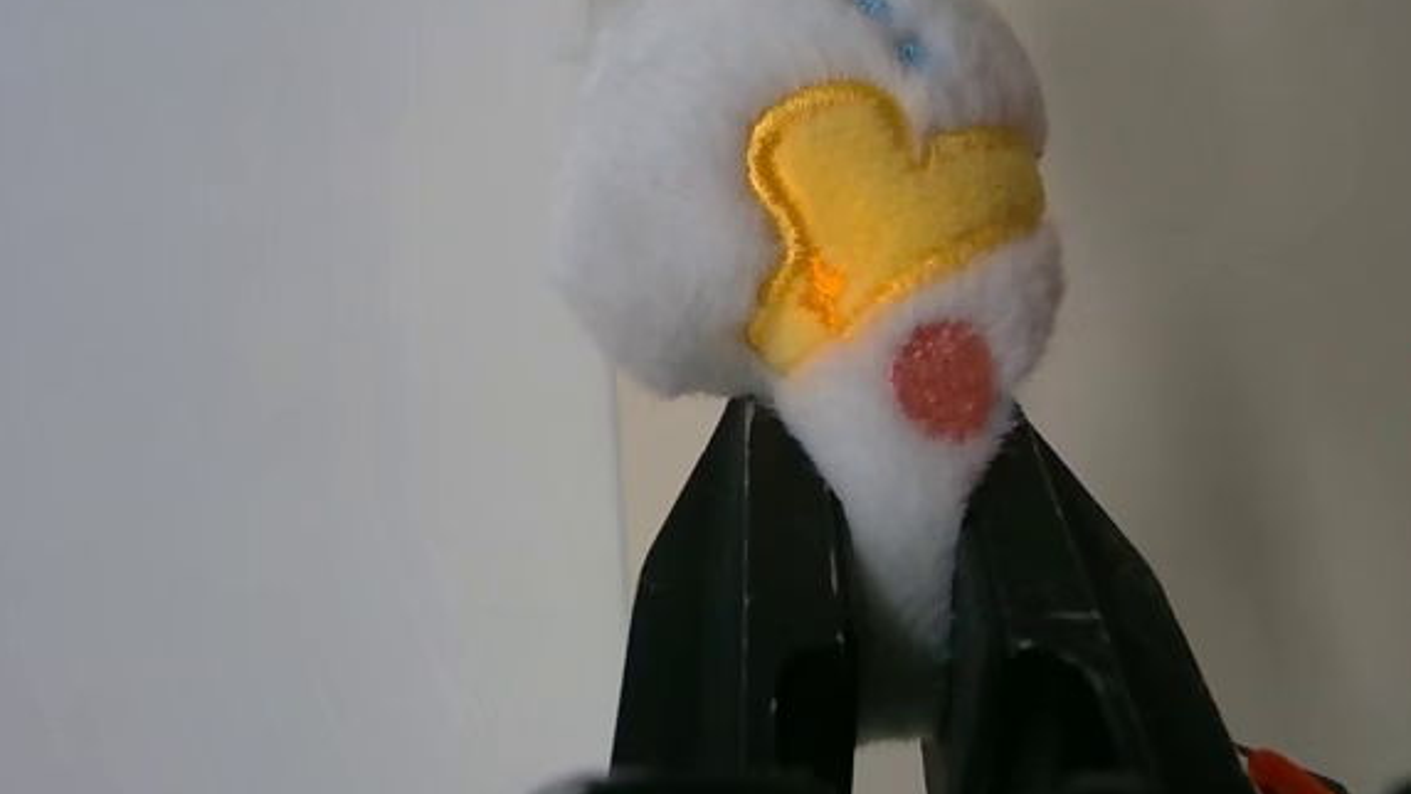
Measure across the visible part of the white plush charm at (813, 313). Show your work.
Actual span ≈ 3.7 cm
Endpoints: (558, 236), (1023, 378)
Span in the image = √((1023 - 558)² + (378 - 236)²) = 486 px
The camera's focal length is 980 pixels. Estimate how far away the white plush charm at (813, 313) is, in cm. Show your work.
Distance = focal length · actual span / span in the image = 980 · 3.7 / 486 = 7.5 cm
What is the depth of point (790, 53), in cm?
7.2
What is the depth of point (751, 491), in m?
0.067
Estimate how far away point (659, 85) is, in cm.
7.2
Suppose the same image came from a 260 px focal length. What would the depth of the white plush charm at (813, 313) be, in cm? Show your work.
Distance = focal length · actual span / span in the image = 260 · 3.7 / 486 = 2.0 cm
